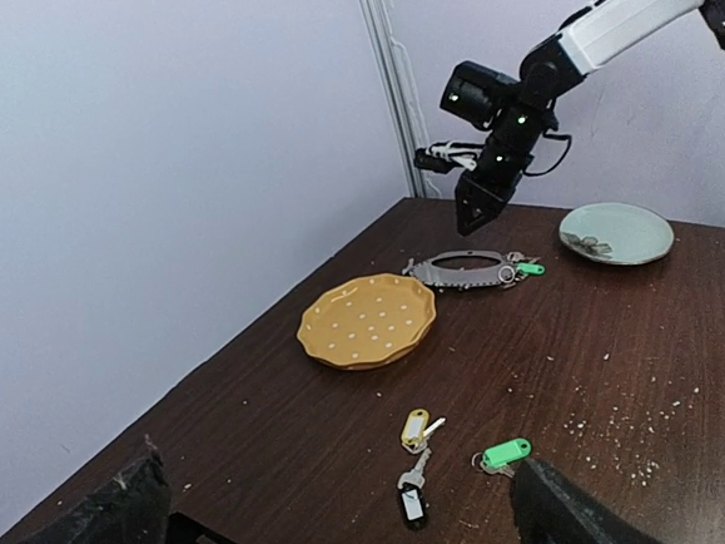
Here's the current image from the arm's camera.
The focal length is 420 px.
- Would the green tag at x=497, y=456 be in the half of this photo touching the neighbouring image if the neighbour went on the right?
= yes
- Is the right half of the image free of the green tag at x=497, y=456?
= no
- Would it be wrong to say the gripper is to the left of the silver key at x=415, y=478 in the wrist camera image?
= no
